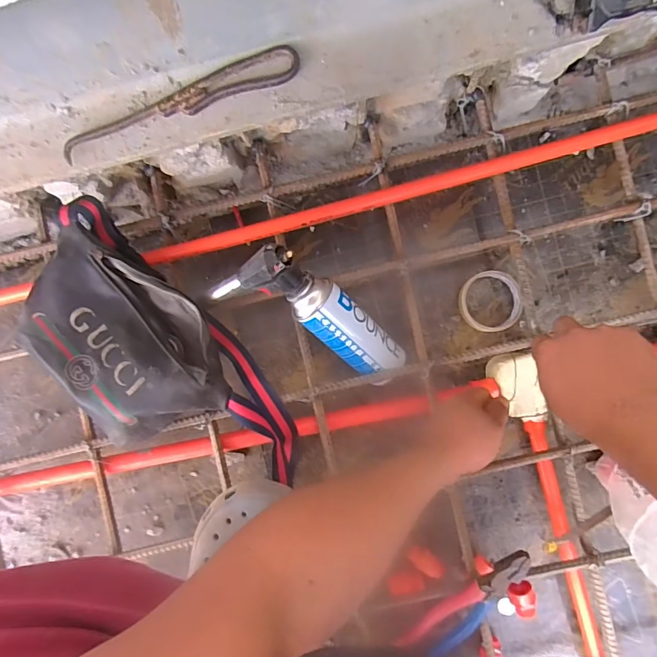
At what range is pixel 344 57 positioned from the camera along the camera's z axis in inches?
18.10

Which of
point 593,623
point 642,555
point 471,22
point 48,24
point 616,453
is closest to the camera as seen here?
point 616,453

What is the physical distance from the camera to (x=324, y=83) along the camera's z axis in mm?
459

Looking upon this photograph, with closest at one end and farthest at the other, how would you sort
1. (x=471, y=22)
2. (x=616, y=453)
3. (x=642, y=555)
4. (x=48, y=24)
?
(x=616, y=453), (x=48, y=24), (x=471, y=22), (x=642, y=555)

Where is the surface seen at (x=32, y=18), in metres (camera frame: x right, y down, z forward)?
(-0.246, -0.257, 0.357)

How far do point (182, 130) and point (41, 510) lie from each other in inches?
24.77

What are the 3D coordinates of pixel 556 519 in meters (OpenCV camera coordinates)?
(0.321, 0.268, 0.607)

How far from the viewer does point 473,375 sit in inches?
25.28

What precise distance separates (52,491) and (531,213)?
2.799 ft

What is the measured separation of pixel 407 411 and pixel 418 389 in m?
0.038

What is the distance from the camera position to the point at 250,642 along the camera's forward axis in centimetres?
22.3

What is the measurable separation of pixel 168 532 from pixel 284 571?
1.579ft

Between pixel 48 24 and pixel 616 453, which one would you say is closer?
pixel 616 453

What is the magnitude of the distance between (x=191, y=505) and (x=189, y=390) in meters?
0.248

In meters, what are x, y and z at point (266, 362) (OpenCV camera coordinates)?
(-0.096, 0.053, 0.669)

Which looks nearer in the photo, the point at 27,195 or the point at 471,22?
the point at 471,22

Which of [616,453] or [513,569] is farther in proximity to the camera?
[513,569]

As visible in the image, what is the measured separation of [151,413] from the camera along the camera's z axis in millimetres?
527

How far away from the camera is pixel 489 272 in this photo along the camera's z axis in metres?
0.631

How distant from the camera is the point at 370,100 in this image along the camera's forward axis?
58.5cm

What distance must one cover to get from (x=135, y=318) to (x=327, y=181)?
310 mm

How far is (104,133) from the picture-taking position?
18.37 inches

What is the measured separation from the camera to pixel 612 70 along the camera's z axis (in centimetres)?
63.5
